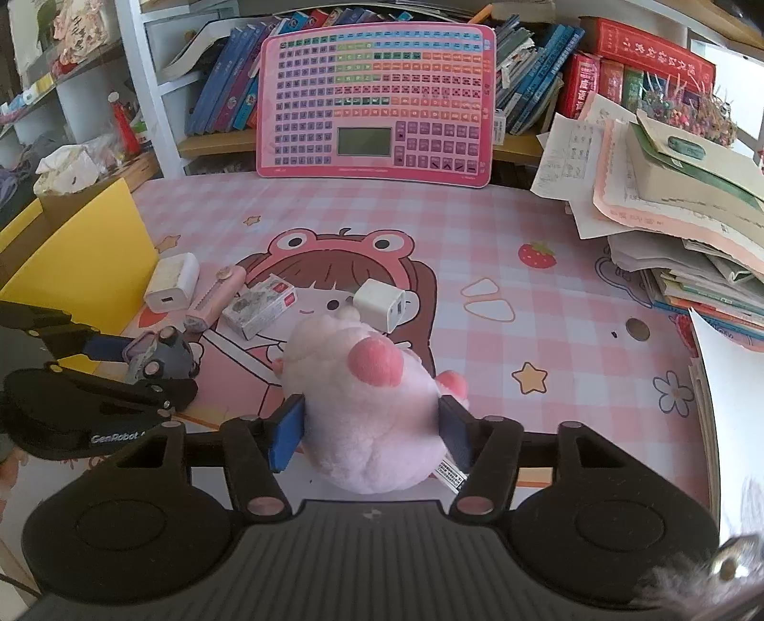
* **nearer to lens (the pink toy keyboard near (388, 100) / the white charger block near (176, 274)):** The white charger block.
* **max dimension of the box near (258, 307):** 57mm.
